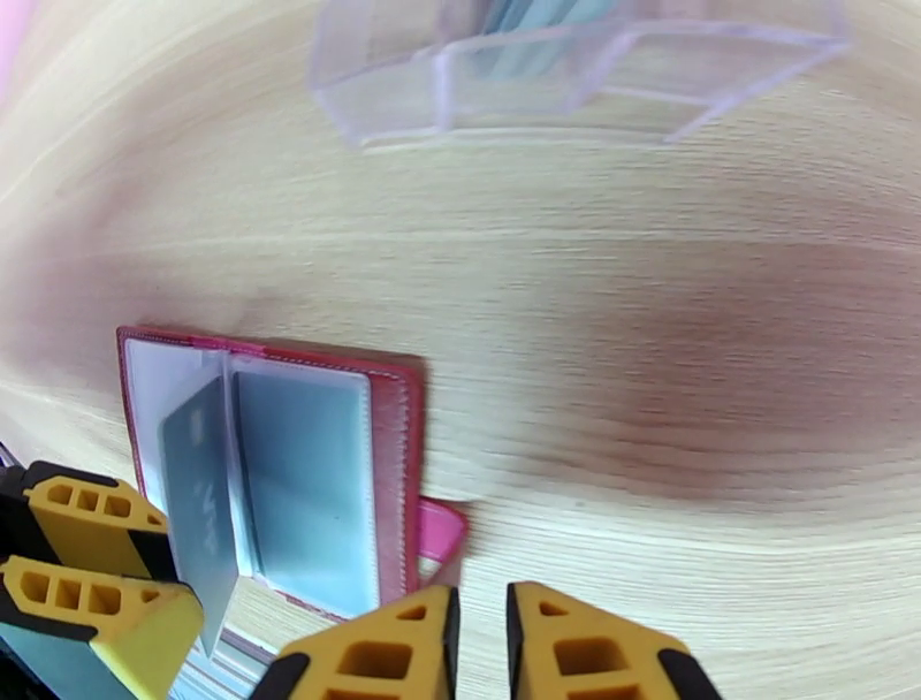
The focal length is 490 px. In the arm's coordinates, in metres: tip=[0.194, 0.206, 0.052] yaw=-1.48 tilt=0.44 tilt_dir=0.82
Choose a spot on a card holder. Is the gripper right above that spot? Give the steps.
Card holder: pixel (392, 462)
Going straight down, the gripper lands at: (536, 508)
Offset right in the picture ≈ -0.041 m
Offset up in the picture ≈ 0.012 m
Picture right, in the arm's axes = (cos(yaw), sin(yaw)) = (cos(-1.48), sin(-1.48)) = (0.091, -0.996)
Picture up, in the arm's axes = (-sin(yaw), cos(yaw)) = (0.996, 0.091)
Move = offset right × picture right + offset up × picture up = -0.041 × (0.091, -0.996) + 0.012 × (0.996, 0.091) = (0.008, 0.042) m
Goal = tip + move = (0.194, 0.206) + (0.008, 0.042) = (0.202, 0.248) m
Length of the move = √(0.008² + 0.042²) = 0.043 m
Lined up (within 0.02 m)? 0.043 ≥ 0.02, so no
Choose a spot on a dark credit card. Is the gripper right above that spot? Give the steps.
Dark credit card: pixel (199, 494)
Going straight down, the gripper lands at: (536, 508)
Offset right in the picture ≈ -0.100 m
Offset up in the picture ≈ 0.000 m
Picture right, in the arm's axes = (cos(yaw), sin(yaw)) = (cos(-1.48), sin(-1.48)) = (0.091, -0.996)
Picture up, in the arm's axes = (-sin(yaw), cos(yaw)) = (0.996, 0.091)
Move = offset right × picture right + offset up × picture up = -0.100 × (0.091, -0.996) + 0.000 × (0.996, 0.091) = (-0.009, 0.100) m
Goal = tip + move = (0.194, 0.206) + (-0.009, 0.100) = (0.185, 0.306) m
Length of the move = √((-0.009)² + 0.100²) = 0.100 m
Lined up (within 0.02 m)? 0.100 ≥ 0.02, so no
